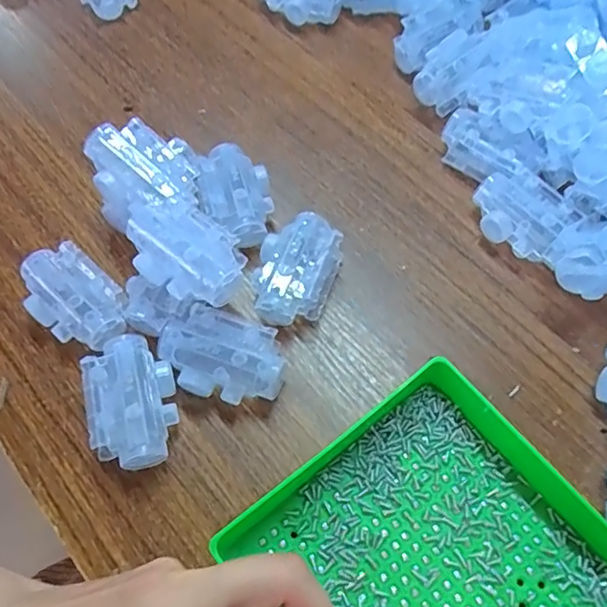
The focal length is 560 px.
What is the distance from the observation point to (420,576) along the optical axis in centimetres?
26.2

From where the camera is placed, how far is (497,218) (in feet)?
1.16

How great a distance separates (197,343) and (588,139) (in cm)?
25.7

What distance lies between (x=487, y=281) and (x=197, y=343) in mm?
185

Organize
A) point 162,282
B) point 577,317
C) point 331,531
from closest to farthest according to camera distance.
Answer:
point 331,531 < point 162,282 < point 577,317

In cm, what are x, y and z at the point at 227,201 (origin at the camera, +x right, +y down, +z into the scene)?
(-4.7, -6.2, 34.4)

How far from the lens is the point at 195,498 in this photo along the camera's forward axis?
290 mm

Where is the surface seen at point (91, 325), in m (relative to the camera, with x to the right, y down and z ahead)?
(-0.118, 0.012, 0.308)

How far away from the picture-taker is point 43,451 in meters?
0.30

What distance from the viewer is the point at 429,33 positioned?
1.368 feet

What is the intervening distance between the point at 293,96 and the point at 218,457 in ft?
0.90

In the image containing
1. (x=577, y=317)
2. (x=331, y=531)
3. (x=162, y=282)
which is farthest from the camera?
(x=577, y=317)

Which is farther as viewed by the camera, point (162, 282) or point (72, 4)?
point (72, 4)

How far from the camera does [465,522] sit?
27.2 centimetres

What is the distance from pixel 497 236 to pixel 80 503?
11.34 inches

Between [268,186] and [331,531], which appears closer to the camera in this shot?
[331,531]

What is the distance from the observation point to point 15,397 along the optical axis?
0.31 metres

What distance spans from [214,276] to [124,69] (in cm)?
24.3

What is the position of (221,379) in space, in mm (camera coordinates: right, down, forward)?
(-45, 42, 302)

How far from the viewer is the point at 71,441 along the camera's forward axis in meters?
0.30

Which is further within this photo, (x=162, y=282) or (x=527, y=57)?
(x=527, y=57)

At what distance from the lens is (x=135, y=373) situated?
0.29m

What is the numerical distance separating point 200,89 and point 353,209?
0.15 meters
